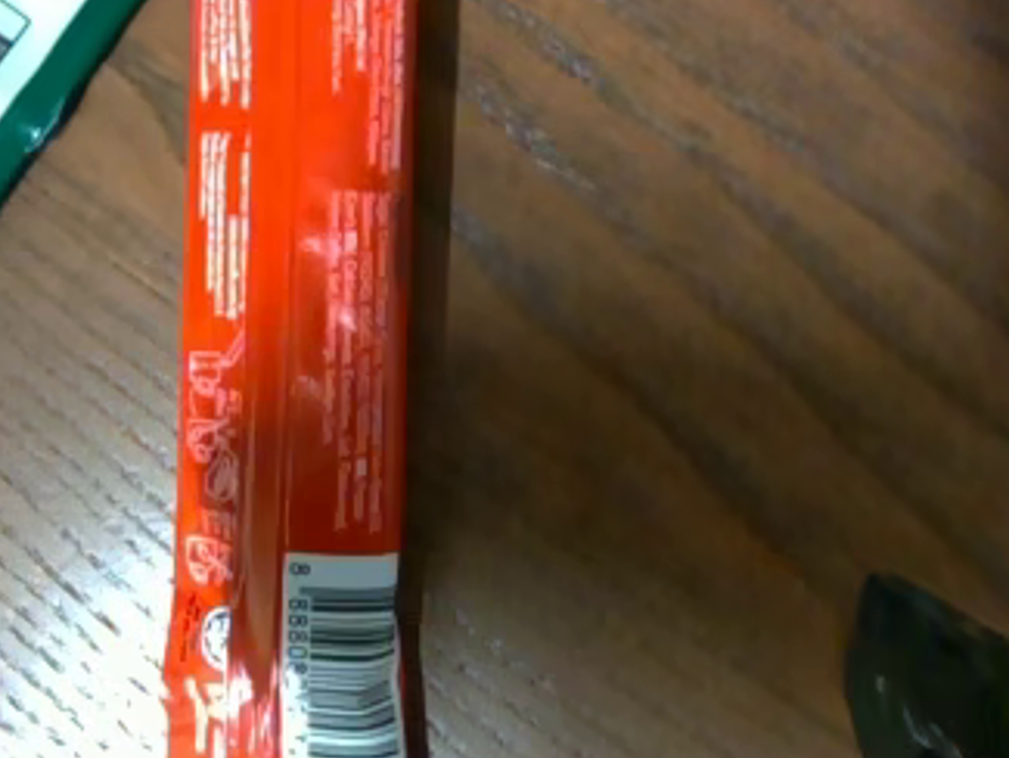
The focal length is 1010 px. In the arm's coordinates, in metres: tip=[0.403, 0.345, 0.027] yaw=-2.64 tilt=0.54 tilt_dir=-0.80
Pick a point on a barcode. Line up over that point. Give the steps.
Barcode: at (339, 638)
Going straight down, the gripper lands at: (439, 610)
Error right in the image ≈ -0.010 m
Error up in the image ≈ -0.002 m
Image right, in the arm's axes = (cos(yaw), sin(yaw)) = (cos(-2.64), sin(-2.64)) = (-0.877, -0.481)
Image up, in the arm's axes = (-sin(yaw), cos(yaw)) = (0.481, -0.877)
Move = error right × image right + error up × image up = -0.010 × (-0.877, -0.481) + (-0.002) × (0.481, -0.877) = (0.008, 0.007) m
Target = tip + move = (0.403, 0.345) + (0.008, 0.007) = (0.411, 0.352) m
Length of the move = √(0.008² + 0.007²) = 0.011 m
Lined up before moving (within 0.02 m)? 0.011 < 0.02, so yes
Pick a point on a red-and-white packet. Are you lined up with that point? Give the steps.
Red-and-white packet: at (287, 753)
Going straight down, the gripper lands at: (439, 610)
Error right in the image ≈ -0.017 m
Error up in the image ≈ -0.017 m
Image right, in the arm's axes = (cos(yaw), sin(yaw)) = (cos(-2.64), sin(-2.64)) = (-0.877, -0.481)
Image up, in the arm's axes = (-sin(yaw), cos(yaw)) = (0.481, -0.877)
Move = error right × image right + error up × image up = -0.017 × (-0.877, -0.481) + (-0.017) × (0.481, -0.877) = (0.007, 0.023) m
Target = tip + move = (0.403, 0.345) + (0.007, 0.023) = (0.410, 0.368) m
Length of the move = √(0.007² + 0.023²) = 0.024 m
Lined up (within 0.02 m)? 0.024 ≥ 0.02, so no
